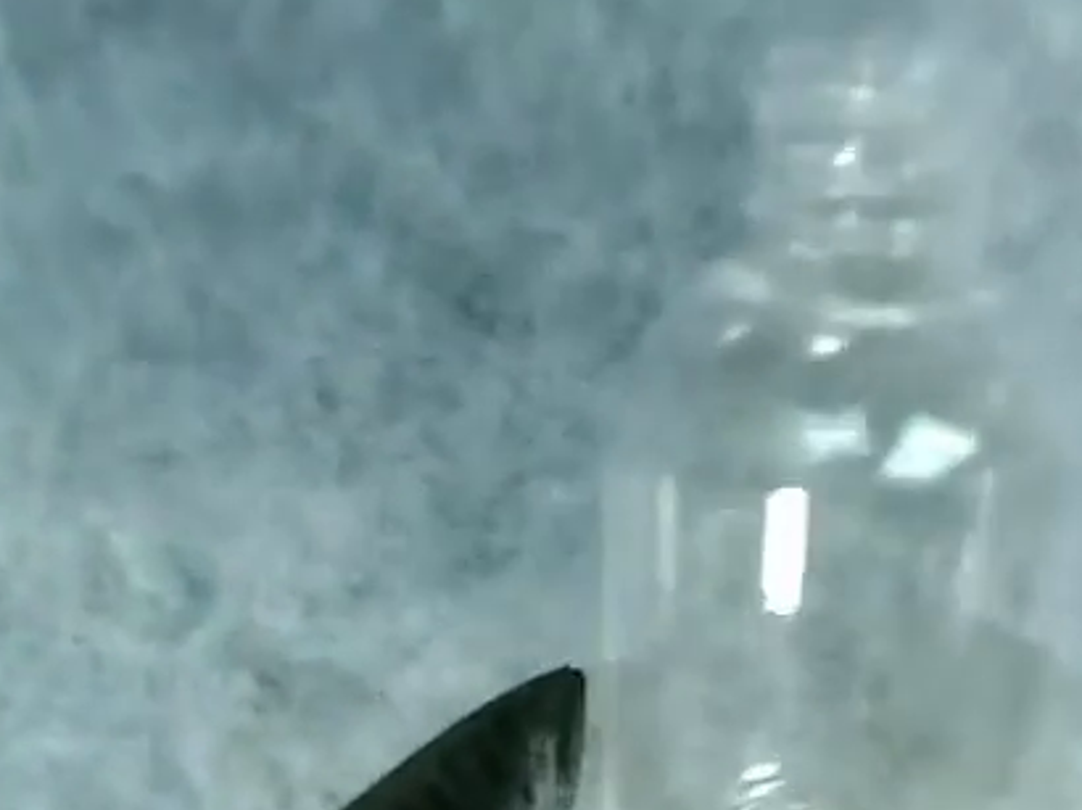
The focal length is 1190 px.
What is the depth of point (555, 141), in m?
0.111
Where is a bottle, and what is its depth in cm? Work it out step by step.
Location: (824, 687)
Edges: (605, 570), (1049, 580)
Size in pixels = √((1049 - 605)² + (580 - 570)²) = 444 px
Actual size ≈ 4.8 cm
Depth = focal length · actual size / size in pixels = 1190 · 4.8 / 444 = 12.9 cm
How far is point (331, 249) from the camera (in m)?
0.117
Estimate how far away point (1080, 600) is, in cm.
13.0
